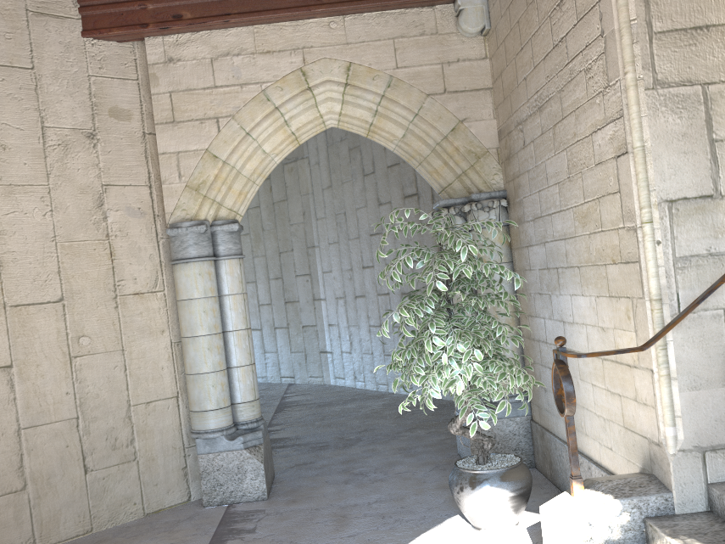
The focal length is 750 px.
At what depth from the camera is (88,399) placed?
435 cm

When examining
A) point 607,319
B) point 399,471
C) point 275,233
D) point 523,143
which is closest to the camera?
point 607,319

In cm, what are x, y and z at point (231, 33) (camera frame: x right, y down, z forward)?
(-82, -148, 470)

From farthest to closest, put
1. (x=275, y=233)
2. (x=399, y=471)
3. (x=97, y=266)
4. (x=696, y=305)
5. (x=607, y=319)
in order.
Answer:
1. (x=275, y=233)
2. (x=399, y=471)
3. (x=97, y=266)
4. (x=607, y=319)
5. (x=696, y=305)

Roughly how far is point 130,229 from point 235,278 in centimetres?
72

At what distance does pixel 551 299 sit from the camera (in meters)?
3.98

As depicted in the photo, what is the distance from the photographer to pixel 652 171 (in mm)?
2747

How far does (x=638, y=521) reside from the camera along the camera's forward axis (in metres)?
2.73

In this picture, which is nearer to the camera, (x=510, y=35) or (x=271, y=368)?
(x=510, y=35)

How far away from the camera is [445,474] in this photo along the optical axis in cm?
474

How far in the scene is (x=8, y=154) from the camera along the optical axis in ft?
13.7

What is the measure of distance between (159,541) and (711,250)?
3095 millimetres

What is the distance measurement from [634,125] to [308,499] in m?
2.91

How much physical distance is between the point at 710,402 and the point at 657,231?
65 cm

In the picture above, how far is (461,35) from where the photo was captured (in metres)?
4.76

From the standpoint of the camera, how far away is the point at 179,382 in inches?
188

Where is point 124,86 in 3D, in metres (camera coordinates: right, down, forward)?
(-1.49, -1.16, 4.69)

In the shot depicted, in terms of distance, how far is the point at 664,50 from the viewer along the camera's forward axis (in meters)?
2.75

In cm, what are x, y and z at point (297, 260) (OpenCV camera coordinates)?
(-86, -16, 990)

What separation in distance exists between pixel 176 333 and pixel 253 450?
895 mm

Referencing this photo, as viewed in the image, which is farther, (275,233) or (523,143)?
(275,233)

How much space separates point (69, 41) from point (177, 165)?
0.96 meters

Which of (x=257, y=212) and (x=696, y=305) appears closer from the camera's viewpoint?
(x=696, y=305)
